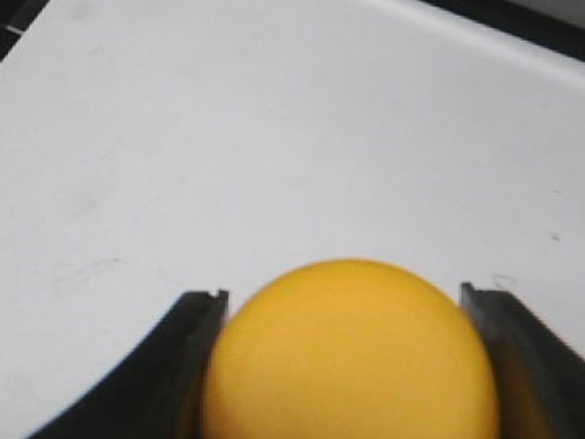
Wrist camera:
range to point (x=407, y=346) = 9.8 cm
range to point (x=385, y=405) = 9.4 cm
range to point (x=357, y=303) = 10.2 cm
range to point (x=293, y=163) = 32.4 cm
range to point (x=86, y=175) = 32.0 cm
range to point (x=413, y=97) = 33.8 cm
